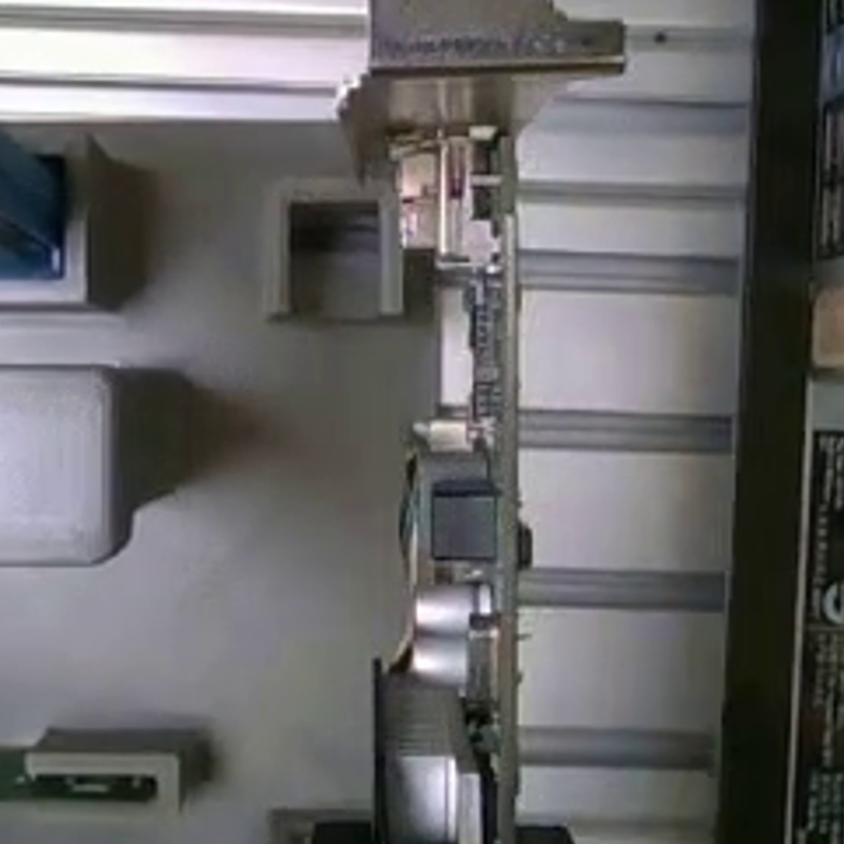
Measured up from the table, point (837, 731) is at 2.0 cm.
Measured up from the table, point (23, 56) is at 0.0 cm.
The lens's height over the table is 34.6 cm.
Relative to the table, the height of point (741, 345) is 1.7 cm.
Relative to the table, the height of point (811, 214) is 2.0 cm.
